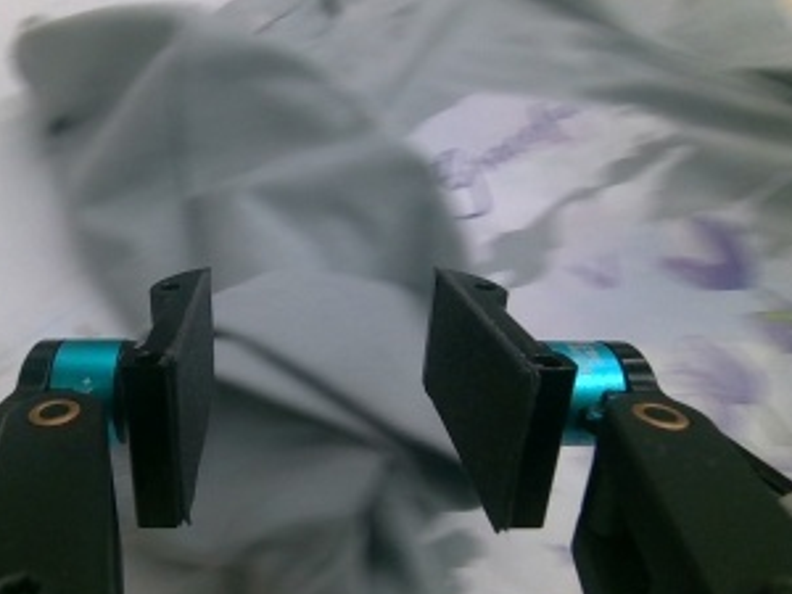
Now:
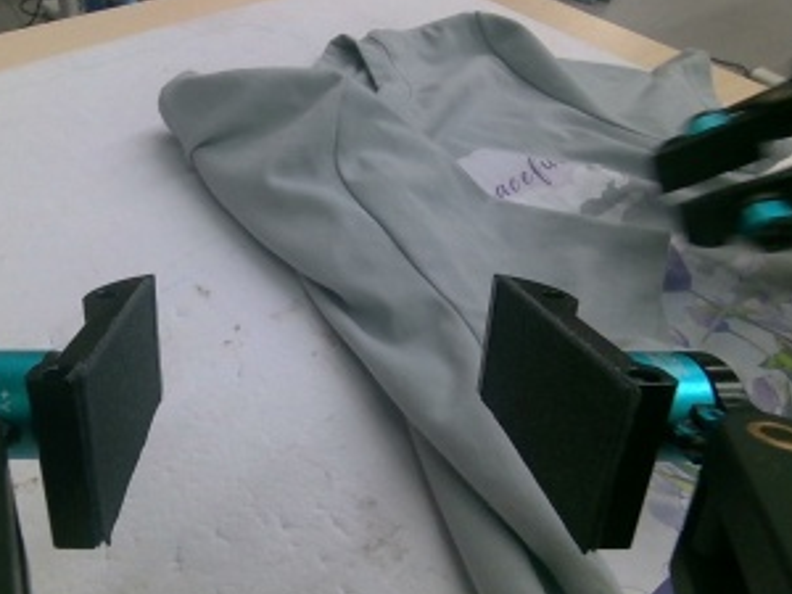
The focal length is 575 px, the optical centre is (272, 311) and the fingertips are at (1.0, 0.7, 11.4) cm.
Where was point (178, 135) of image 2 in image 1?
[41, 99]
